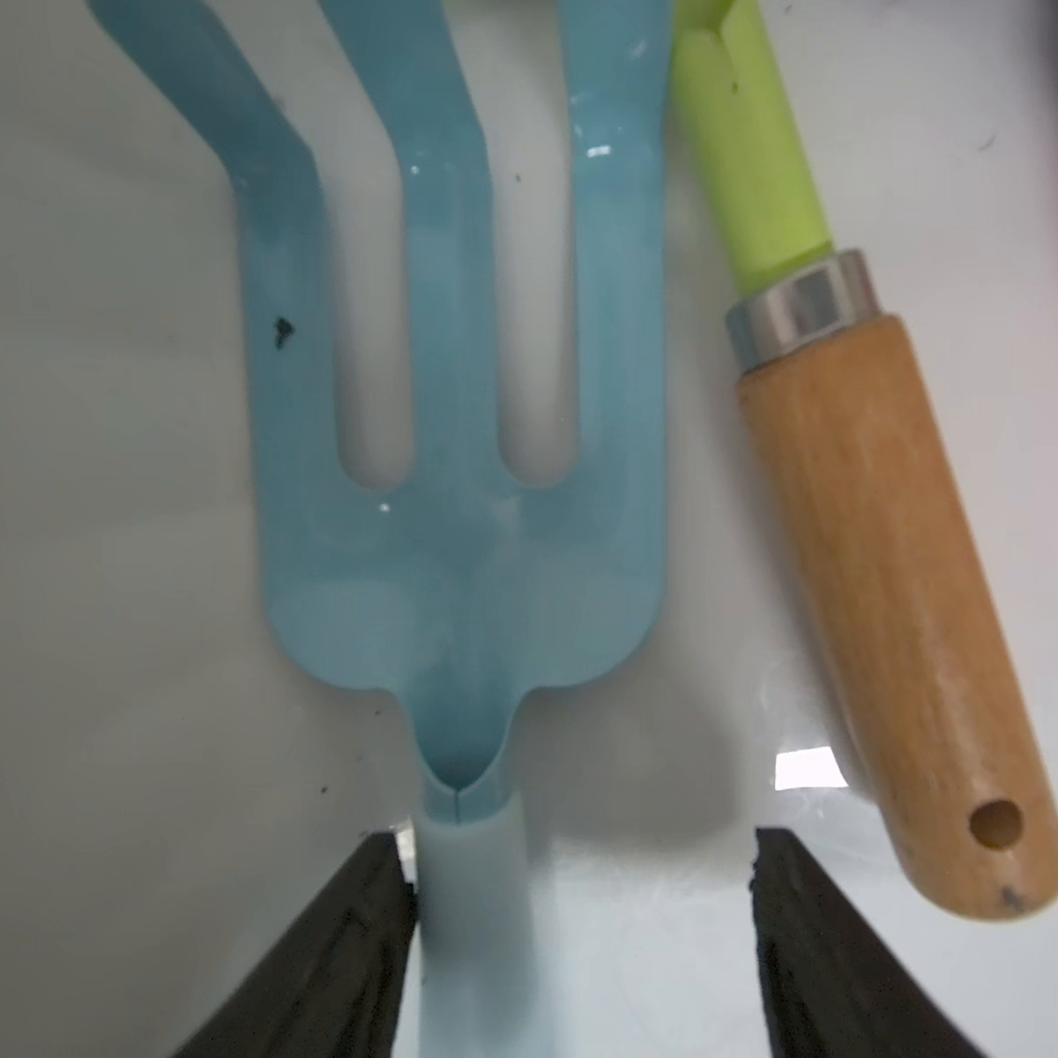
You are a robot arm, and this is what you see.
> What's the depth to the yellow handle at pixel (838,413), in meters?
0.08
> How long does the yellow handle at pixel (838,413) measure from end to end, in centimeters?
8
